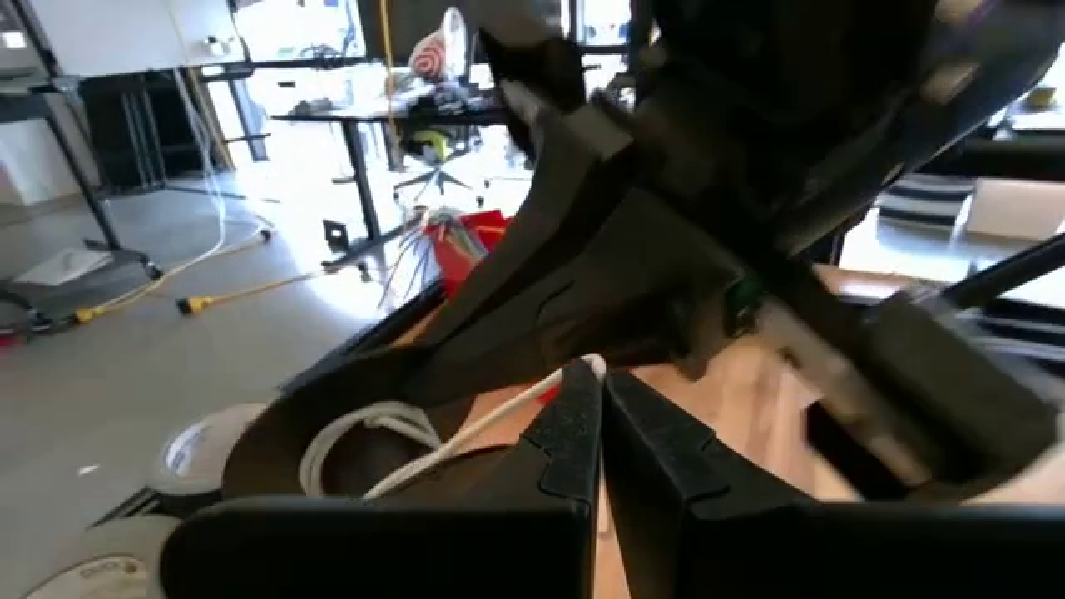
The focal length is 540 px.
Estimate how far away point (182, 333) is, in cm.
228.4
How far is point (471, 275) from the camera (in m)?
0.144
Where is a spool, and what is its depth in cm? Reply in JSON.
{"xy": [197, 448], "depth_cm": 39.6}
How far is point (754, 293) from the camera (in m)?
0.125
